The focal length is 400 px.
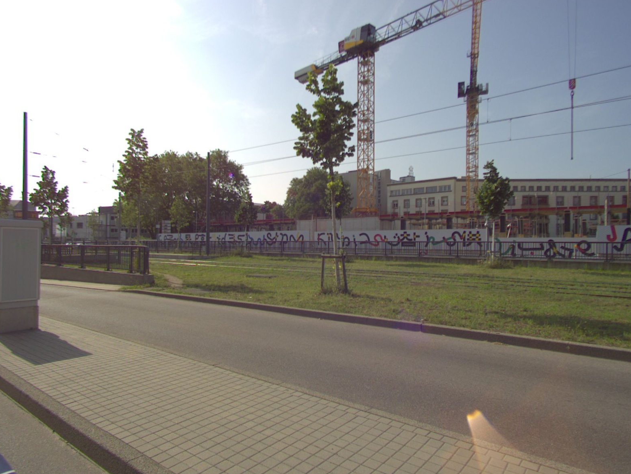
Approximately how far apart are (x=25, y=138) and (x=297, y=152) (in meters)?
24.5

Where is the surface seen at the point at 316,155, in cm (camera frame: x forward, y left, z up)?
(1083, 0, 213)

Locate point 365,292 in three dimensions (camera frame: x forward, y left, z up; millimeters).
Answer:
(10444, -1270, -1389)

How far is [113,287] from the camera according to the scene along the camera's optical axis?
41.5 ft

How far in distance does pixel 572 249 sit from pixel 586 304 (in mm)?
29698

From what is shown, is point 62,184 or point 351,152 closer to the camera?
point 351,152

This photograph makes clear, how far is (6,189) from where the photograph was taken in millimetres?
28971

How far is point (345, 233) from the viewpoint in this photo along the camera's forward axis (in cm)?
4879

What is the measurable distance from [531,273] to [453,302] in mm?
12358

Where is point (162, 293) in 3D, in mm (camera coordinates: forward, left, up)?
(10932, 4242, -1535)

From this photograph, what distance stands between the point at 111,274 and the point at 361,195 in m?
41.4

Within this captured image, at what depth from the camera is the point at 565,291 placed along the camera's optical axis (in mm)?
11872

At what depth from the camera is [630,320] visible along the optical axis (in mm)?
7298

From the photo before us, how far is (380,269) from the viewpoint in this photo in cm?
2044

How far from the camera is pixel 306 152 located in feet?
35.6

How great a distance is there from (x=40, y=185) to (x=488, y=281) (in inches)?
921

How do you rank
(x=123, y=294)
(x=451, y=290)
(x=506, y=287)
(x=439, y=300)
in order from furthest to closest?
(x=506, y=287) → (x=451, y=290) → (x=123, y=294) → (x=439, y=300)

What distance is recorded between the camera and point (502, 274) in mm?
18105

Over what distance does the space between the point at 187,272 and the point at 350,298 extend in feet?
32.6

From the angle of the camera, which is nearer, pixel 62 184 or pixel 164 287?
pixel 164 287

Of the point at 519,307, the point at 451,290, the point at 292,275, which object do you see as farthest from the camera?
the point at 292,275

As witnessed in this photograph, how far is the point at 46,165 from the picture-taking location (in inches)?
888
